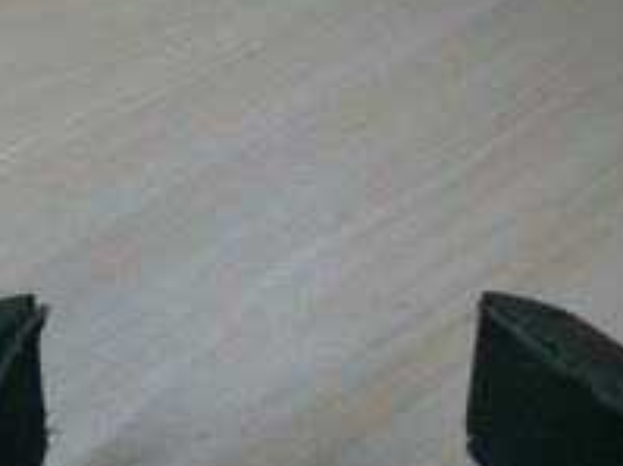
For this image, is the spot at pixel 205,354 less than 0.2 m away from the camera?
Yes

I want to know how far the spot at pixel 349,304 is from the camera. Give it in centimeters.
Maybe 14.6 cm.

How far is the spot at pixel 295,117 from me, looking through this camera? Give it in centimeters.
That's 17.2 cm.

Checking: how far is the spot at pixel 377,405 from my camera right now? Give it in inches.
Looks like 5.3 in.

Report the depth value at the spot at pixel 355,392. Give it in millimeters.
Looks like 135 mm.

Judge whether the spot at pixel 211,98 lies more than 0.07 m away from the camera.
Yes

